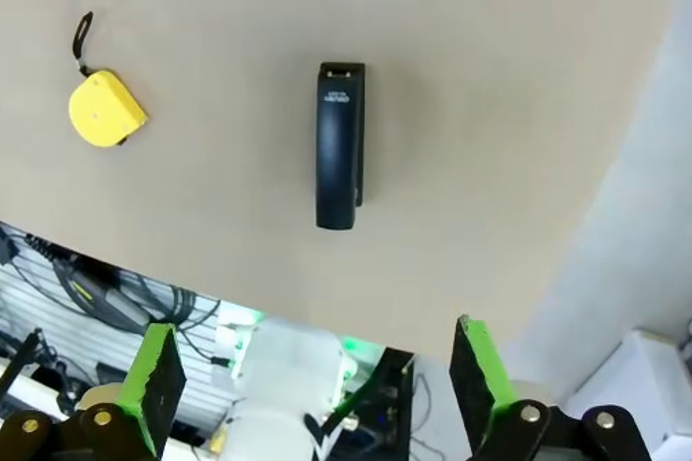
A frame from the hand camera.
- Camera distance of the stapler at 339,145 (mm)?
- approx. 342 mm
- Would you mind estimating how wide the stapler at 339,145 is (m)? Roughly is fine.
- approx. 0.03 m
